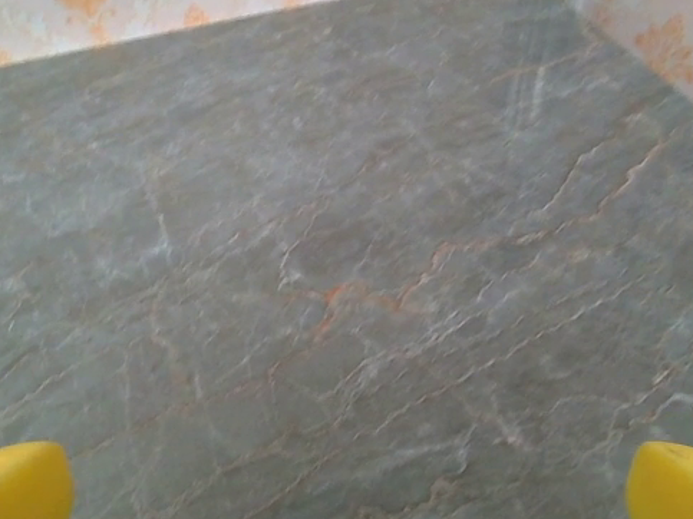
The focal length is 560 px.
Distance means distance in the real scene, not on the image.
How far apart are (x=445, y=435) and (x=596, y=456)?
45 millimetres

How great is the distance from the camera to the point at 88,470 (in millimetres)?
179

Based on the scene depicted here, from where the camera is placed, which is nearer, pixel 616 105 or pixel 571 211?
pixel 571 211

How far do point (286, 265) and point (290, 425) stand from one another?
0.231ft

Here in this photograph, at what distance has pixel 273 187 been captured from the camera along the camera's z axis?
0.266m

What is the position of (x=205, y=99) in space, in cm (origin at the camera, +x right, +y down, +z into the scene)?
(-8.1, -9.2, 32.2)

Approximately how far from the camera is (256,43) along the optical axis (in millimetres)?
364

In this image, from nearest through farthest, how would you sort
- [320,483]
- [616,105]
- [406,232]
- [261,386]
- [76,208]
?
1. [320,483]
2. [261,386]
3. [406,232]
4. [76,208]
5. [616,105]

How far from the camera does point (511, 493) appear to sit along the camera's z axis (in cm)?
16.4

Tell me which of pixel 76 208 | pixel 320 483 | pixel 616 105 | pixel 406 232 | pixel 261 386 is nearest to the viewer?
pixel 320 483

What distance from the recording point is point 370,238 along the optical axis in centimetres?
23.8

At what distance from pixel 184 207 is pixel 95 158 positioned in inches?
2.77

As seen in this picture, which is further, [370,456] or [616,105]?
[616,105]

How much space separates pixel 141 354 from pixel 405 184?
0.443 feet

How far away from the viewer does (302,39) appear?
0.362 meters

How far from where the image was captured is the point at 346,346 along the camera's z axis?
20.3 cm

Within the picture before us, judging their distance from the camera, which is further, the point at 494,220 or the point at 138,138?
the point at 138,138

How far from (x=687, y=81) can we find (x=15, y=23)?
1.463 feet

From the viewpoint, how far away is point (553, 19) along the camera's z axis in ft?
1.163

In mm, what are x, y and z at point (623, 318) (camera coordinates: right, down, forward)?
(100, 21, 201)

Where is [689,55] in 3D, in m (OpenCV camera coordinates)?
(0.213, -0.127, 0.344)

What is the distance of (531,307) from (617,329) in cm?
3.0

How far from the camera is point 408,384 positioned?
0.624 ft
